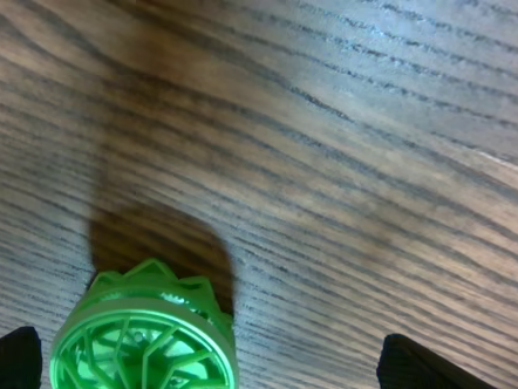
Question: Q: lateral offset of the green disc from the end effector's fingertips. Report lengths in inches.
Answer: 0.6 inches to the left

